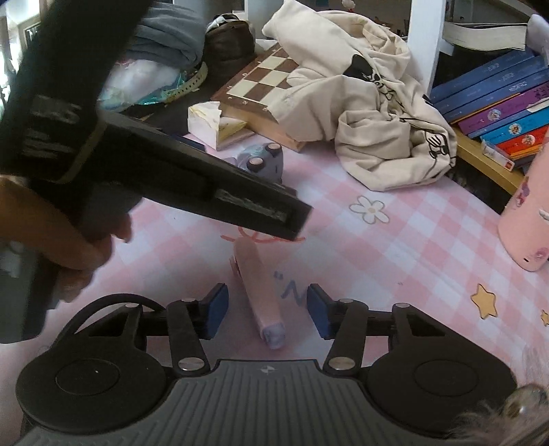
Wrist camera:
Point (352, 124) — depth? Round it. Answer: Around 0.25 meters.
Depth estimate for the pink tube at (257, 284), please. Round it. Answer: Around 0.15 meters.
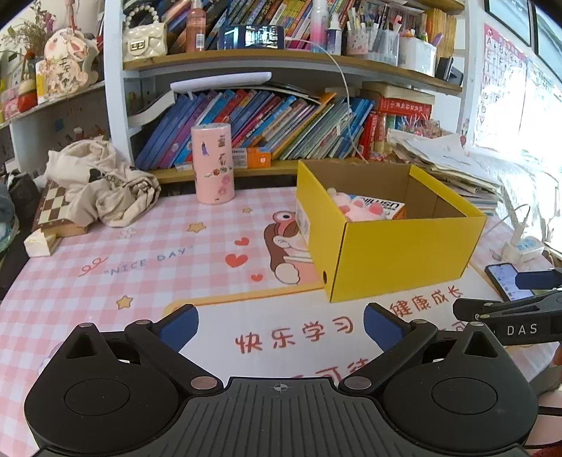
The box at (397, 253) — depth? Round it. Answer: Around 0.30 meters.
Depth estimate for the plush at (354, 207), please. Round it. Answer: Around 0.34 meters.
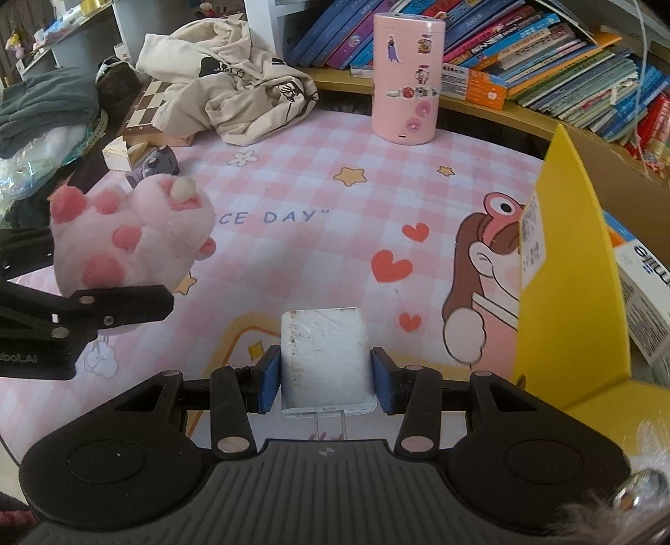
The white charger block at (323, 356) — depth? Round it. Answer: Around 0.13 meters.
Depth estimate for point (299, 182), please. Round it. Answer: Around 0.33 meters.
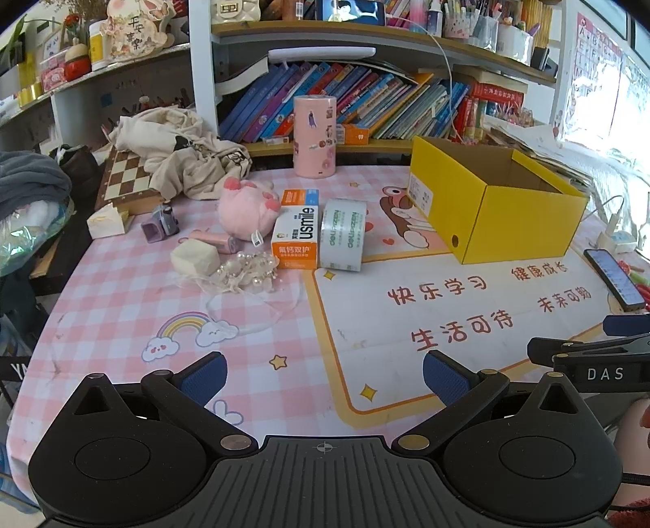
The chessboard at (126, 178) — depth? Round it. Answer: Around 0.46 meters.
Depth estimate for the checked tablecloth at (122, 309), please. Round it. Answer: Around 0.31 meters.
